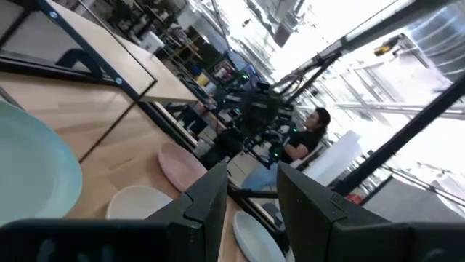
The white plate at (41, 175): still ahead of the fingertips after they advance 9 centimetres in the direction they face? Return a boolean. True
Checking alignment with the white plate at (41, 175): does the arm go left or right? Left.
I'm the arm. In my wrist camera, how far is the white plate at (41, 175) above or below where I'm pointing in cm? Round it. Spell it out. Down ten centimetres.
